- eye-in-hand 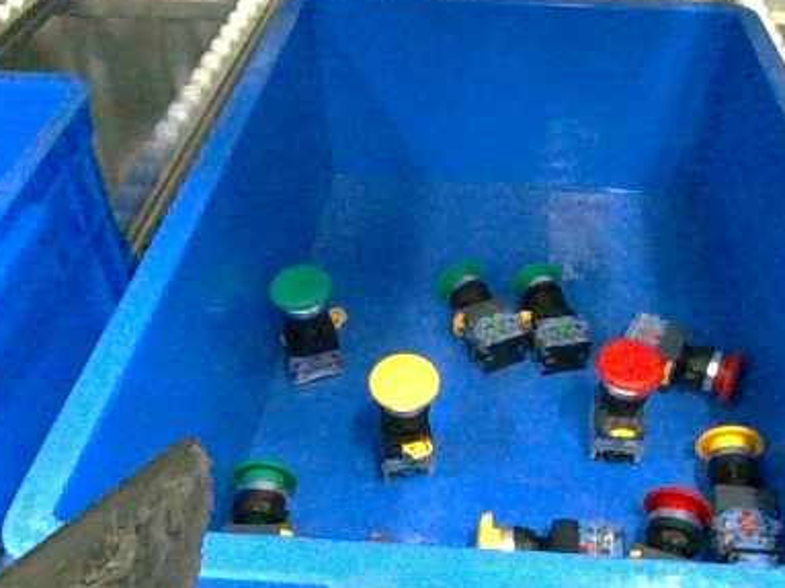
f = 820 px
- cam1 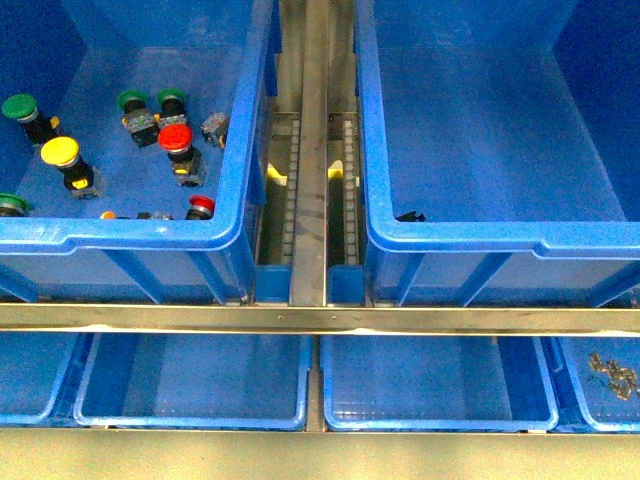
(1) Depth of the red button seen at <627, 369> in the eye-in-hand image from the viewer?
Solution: Depth: 0.475 metres.
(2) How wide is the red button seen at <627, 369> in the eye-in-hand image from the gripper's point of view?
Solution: I'd say 0.040 metres.
